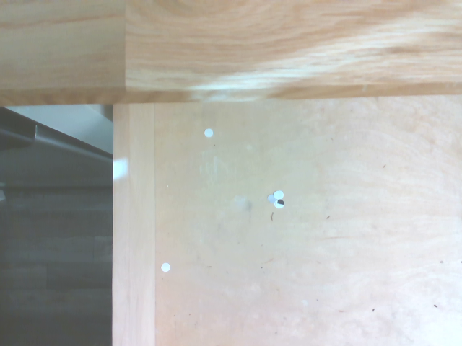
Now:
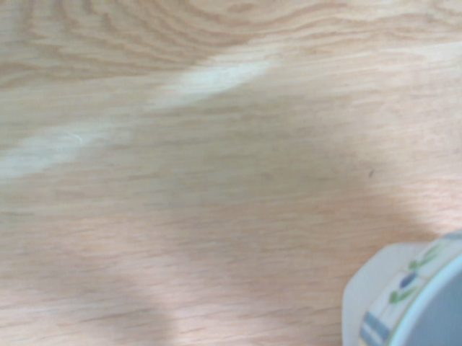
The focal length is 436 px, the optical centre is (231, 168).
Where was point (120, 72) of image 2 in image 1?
out of view
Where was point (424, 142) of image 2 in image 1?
out of view
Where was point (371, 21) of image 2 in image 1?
out of view
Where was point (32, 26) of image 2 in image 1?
out of view
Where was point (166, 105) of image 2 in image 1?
out of view
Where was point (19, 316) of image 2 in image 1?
out of view
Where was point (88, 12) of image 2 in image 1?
out of view
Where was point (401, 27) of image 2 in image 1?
out of view
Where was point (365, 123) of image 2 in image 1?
out of view
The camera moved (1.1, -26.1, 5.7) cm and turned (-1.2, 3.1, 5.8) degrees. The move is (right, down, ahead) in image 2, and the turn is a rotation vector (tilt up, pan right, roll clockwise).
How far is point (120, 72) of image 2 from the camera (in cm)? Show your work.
Same point in image 1: out of view, so can't triangulate
Depth ~ 16.0 cm
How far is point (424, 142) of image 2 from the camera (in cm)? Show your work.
Same point in image 1: out of view, so can't triangulate
Depth ~ 16.0 cm
